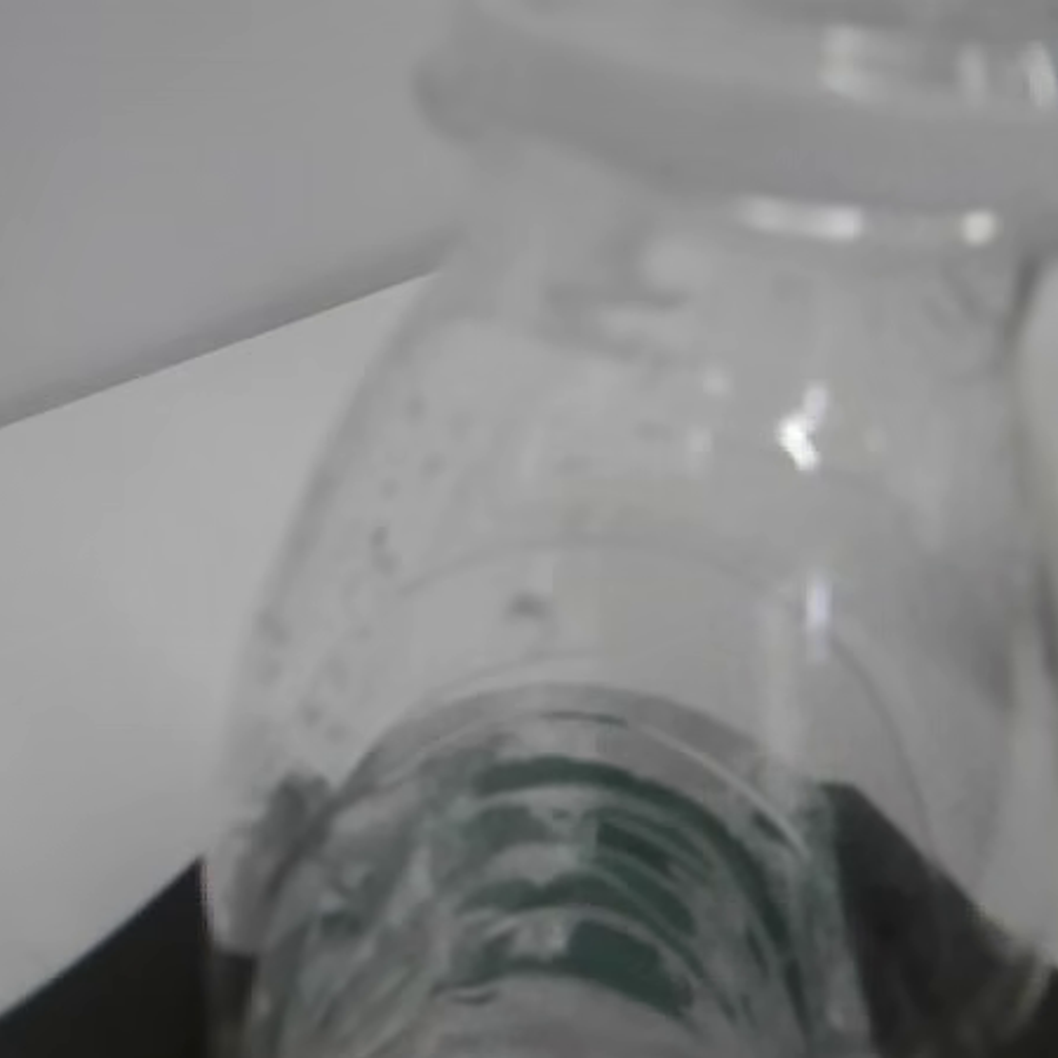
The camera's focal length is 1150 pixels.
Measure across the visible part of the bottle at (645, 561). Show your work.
Actual size ≈ 19.9 cm
Endpoints: (298, 521), (1055, 609)
Size in pixels = sqrt((1055 - 298)^2 + (609 - 521)^2) = 762 px
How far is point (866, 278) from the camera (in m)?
0.442
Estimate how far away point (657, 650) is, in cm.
27.1
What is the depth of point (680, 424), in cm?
36.1
